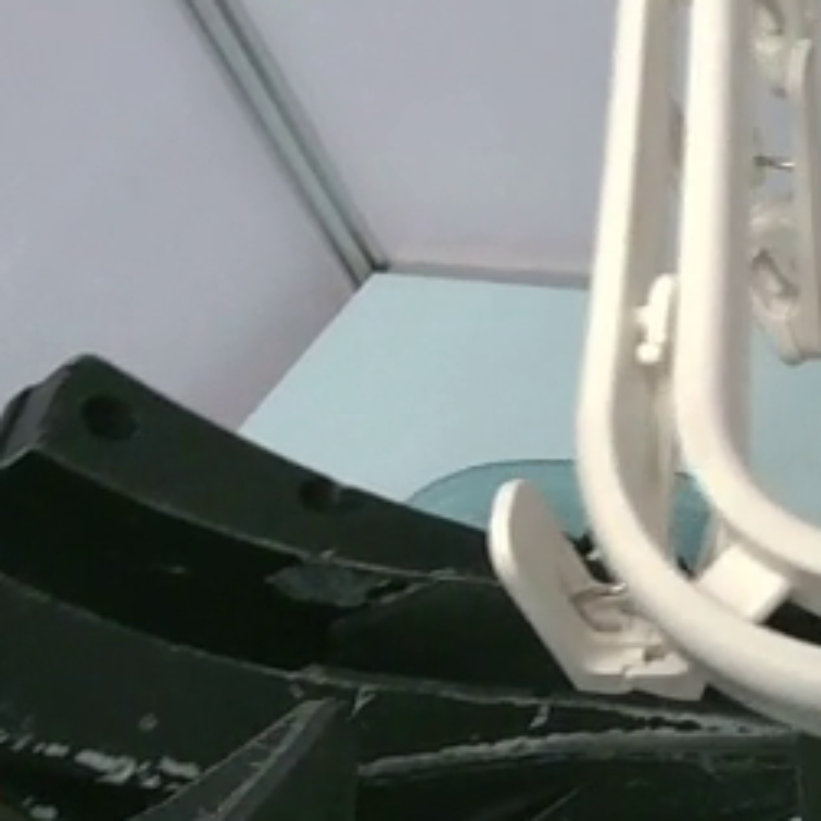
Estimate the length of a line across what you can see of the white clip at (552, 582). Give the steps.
Actual size ≈ 3.2 cm
Opposite edges: (492, 513), (649, 692)
Apparent size = √((649 − 492)² + (692 − 513)²) = 238 px
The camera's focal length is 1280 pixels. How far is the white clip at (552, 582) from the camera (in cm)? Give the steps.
Distance from the camera = focal length × actual size / apparent size = 1280 × 3.2 / 238 = 17.2 cm
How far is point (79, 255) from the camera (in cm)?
92.5
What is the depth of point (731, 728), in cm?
16.6
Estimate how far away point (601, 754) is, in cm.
16.8
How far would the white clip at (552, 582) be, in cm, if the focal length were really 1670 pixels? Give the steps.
Distance from the camera = focal length × actual size / apparent size = 1670 × 3.2 / 238 = 22.5 cm
